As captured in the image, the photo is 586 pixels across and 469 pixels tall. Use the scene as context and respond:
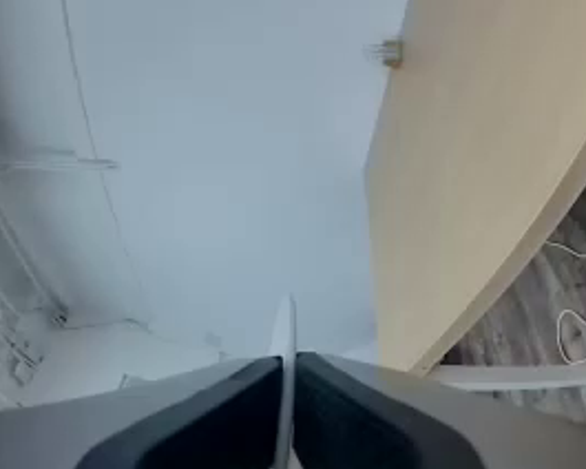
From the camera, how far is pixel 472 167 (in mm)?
545

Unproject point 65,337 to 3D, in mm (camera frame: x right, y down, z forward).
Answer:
(-2304, 1090, 3004)

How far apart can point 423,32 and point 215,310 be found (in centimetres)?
245.1

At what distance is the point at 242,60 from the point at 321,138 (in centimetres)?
47.9

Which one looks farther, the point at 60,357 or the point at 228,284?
the point at 60,357

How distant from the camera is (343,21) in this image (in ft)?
3.48

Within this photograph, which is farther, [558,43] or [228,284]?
[228,284]

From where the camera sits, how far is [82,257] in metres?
2.46

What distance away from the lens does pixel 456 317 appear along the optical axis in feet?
1.79

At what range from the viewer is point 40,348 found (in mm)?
2828

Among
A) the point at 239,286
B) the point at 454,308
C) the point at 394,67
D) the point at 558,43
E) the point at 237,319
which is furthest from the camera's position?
the point at 237,319

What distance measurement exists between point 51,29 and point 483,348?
8.729 ft

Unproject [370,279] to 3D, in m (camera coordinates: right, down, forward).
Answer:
(0.500, 0.299, 2.142)

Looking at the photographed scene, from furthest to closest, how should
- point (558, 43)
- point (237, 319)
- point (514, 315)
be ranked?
point (237, 319) > point (514, 315) > point (558, 43)

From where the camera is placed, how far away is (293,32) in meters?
1.11

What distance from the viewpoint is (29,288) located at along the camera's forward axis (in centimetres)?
263.7

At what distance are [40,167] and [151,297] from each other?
4.547 feet

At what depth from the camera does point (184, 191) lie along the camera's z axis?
178.7 cm

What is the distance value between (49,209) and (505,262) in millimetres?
2638

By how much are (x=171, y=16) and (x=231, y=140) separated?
1.983 feet

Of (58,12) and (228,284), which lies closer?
(58,12)

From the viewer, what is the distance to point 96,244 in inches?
90.52

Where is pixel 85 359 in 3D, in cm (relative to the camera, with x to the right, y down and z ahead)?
(-200.9, 125.2, 290.8)
